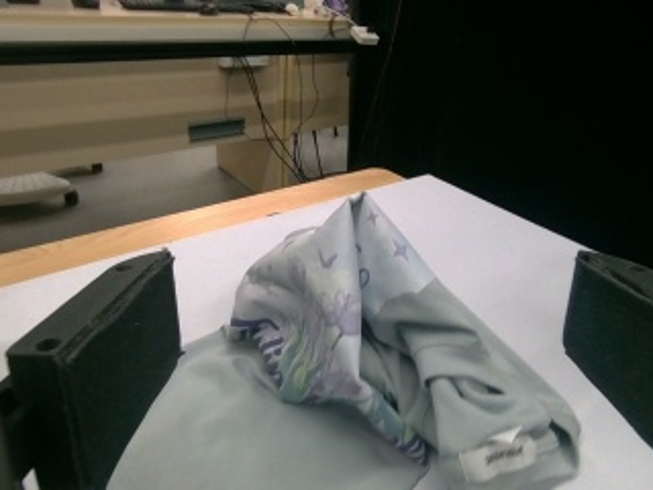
[request] Find the distance between the spot at (254, 397) and the camera. Report lengths in centimeters. Spell it out.
[reply] Twenty-nine centimetres
[request] Please report the distance between the lens and the spot at (388, 25). Report lengths in centimeters. Spell it out.
[reply] One hundred twenty-four centimetres
[request] Which is closest to the camera between the spot at (72, 456) and the spot at (284, 284)?
[reply] The spot at (72, 456)
[request] Where along the depth axis is the spot at (431, 101), counting from the camera? Report lengths in centimeters. Spell it out.
[reply] One hundred nineteen centimetres
[request] Say whether the spot at (192, 380) is located less than 60 centimetres from the camera that shot this. Write 1 for yes and 0 for no.
[reply] 1
[request] Give the depth of the spot at (307, 295) relative to the camera. Report lengths in centimeters. Spell it out.
[reply] Twenty-six centimetres
[request] How long would a straight line from the spot at (307, 295) to the spot at (431, 101) be? Report lengths in centimeters. Spell it out.
[reply] One hundred five centimetres
